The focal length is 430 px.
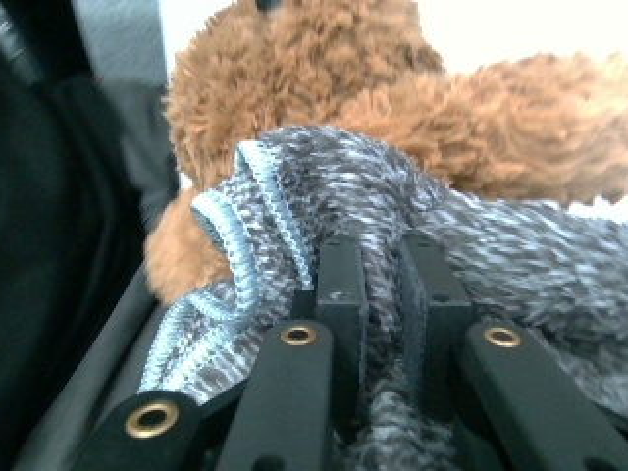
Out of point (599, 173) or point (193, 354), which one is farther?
point (599, 173)

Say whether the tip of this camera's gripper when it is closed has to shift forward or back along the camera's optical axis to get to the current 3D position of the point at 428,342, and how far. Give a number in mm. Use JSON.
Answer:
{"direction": "back", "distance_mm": 35}

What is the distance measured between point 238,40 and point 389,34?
59 millimetres

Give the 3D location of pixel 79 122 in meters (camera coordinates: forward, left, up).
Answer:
(0.364, 0.196, 0.095)

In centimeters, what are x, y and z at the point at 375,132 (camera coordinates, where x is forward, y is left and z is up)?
(14.9, -2.2, 3.6)

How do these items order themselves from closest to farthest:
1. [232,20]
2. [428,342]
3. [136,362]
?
[428,342] → [232,20] → [136,362]

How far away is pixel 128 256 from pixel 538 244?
30.6cm

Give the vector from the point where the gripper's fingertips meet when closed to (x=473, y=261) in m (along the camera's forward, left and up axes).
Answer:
(-0.010, -0.025, 0.000)

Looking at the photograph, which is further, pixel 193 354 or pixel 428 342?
pixel 193 354

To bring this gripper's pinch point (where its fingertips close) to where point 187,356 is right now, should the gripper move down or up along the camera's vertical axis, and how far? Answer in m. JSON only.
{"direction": "down", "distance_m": 0.022}

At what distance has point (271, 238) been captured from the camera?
0.109 meters

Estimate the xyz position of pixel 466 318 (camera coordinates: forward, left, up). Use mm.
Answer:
(75, -27, -15)

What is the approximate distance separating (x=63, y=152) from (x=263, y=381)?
32.7 centimetres

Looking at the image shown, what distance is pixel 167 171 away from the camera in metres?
0.381

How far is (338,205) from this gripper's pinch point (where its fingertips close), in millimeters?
17

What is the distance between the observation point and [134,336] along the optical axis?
0.325 meters

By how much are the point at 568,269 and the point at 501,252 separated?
0.049 feet

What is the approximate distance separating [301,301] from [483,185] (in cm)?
8.7

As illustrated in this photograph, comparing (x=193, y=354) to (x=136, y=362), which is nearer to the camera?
(x=193, y=354)

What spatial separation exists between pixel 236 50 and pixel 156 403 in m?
0.144

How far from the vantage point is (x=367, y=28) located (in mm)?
162

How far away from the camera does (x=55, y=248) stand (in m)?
0.289

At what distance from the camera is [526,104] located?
0.442 feet

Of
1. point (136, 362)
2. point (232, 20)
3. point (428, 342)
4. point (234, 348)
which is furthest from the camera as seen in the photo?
point (136, 362)

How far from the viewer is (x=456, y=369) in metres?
0.075

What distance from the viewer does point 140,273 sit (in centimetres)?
33.3

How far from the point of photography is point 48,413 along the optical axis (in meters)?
0.291
